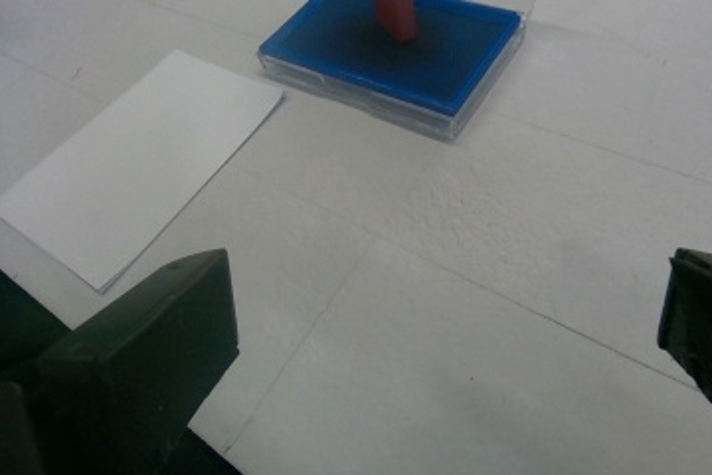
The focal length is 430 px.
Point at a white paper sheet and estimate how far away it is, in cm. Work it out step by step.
Position in the image: (97, 200)
Edges: (46, 250), (218, 70)
Size in pixels = sqrt((218 - 46)^2 + (250 - 70)^2) = 249 px
Physical size: about 14.2 cm
Depth = focal length * physical size / size in pixels = 430 * 14.2 / 249 = 24.5 cm
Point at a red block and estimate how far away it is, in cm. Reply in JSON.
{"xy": [400, 28], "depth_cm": 23.7}
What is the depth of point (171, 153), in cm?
24.4
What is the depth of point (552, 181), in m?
0.204
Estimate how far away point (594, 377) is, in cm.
15.9
